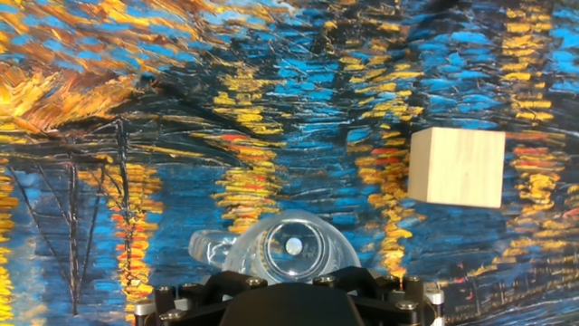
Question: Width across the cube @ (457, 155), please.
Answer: 7.5 cm

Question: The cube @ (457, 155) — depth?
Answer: 33.2 cm

